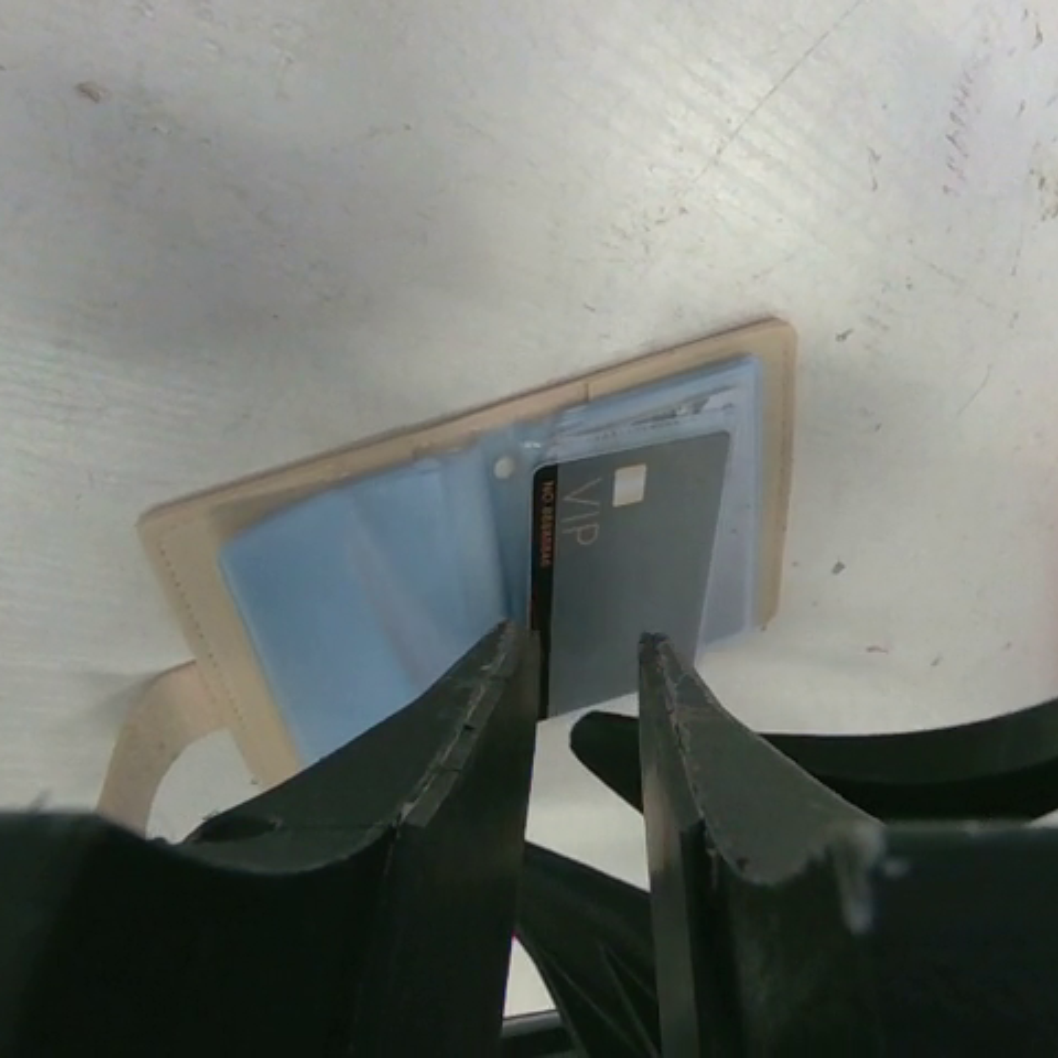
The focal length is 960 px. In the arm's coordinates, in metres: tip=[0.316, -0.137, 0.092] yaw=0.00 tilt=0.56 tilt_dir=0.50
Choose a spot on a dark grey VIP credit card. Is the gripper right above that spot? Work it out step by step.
Dark grey VIP credit card: at (624, 505)
Spot straight below the gripper: (411, 417)
Offset right in the picture ~ 0.049 m
Offset up in the picture ~ -0.033 m
Picture right, in the arm's axes = (cos(yaw), sin(yaw)) = (cos(0.00), sin(0.00)) = (1.000, 0.000)
Picture up, in the arm's axes = (-sin(yaw), cos(yaw)) = (0.000, 1.000)
Move = offset right * picture right + offset up * picture up = 0.049 * (1.000, 0.000) + (-0.033) * (0.000, 1.000) = (0.049, -0.033) m
Target = tip + move = (0.316, -0.137) + (0.049, -0.033) = (0.365, -0.170) m
Length of the move = sqrt(0.049**2 + (-0.033)**2) = 0.059 m
Lined up (within 0.02 m)? 0.059 >= 0.02, so no
